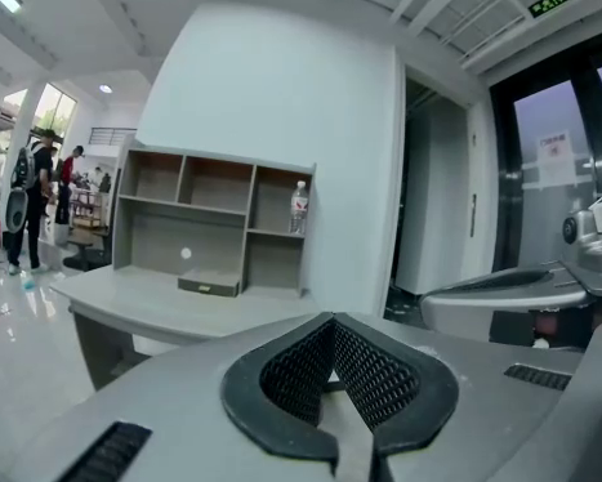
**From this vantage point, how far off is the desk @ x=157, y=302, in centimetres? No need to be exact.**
60 centimetres.

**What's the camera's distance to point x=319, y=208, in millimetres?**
Looks like 958 millimetres.

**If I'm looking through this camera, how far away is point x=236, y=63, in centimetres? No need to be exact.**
79 centimetres from the camera.

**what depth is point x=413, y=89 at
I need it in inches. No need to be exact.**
65 inches or so.

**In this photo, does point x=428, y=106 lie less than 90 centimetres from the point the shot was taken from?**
no

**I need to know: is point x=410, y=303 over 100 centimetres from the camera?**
yes

